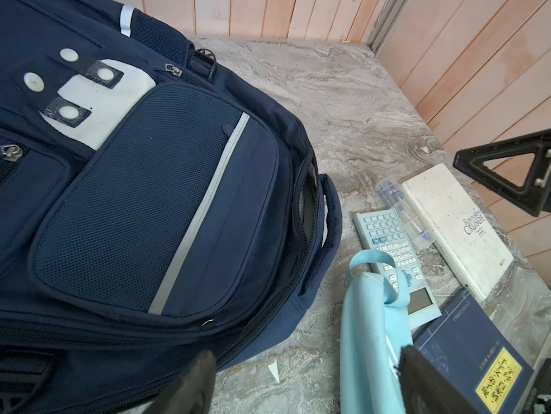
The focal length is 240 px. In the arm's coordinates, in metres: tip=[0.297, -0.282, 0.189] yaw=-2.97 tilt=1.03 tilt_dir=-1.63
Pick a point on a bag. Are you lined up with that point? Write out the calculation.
Bag: pixel (375, 320)
Going straight down, the gripper lands at: (243, 366)
Offset right in the image ≈ 0.108 m
Offset up in the image ≈ 0.033 m
Image right, in the arm's axes = (cos(yaw), sin(yaw)) = (cos(-2.97), sin(-2.97)) = (-0.985, -0.171)
Image up, in the arm's axes = (-sin(yaw), cos(yaw)) = (0.171, -0.985)
Move = offset right × image right + offset up × image up = 0.108 × (-0.985, -0.171) + 0.033 × (0.171, -0.985) = (-0.101, -0.051) m
Target = tip + move = (0.297, -0.282) + (-0.101, -0.051) = (0.196, -0.333) m
Distance to move = √((-0.101)² + (-0.051)²) = 0.113 m
Lined up (within 0.02 m)? 0.113 ≥ 0.02, so no
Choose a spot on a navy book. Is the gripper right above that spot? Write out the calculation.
Navy book: pixel (463, 344)
Going straight down, the gripper lands at: (243, 366)
Offset right in the image ≈ 0.298 m
Offset up in the image ≈ 0.021 m
Image right, in the arm's axes = (cos(yaw), sin(yaw)) = (cos(-2.97), sin(-2.97)) = (-0.985, -0.171)
Image up, in the arm's axes = (-sin(yaw), cos(yaw)) = (0.171, -0.985)
Move = offset right × image right + offset up × image up = 0.298 × (-0.985, -0.171) + 0.021 × (0.171, -0.985) = (-0.290, -0.072) m
Target = tip + move = (0.297, -0.282) + (-0.290, -0.072) = (0.007, -0.354) m
Distance to move = √((-0.290)² + (-0.072)²) = 0.299 m
Lined up (within 0.02 m)? 0.299 ≥ 0.02, so no
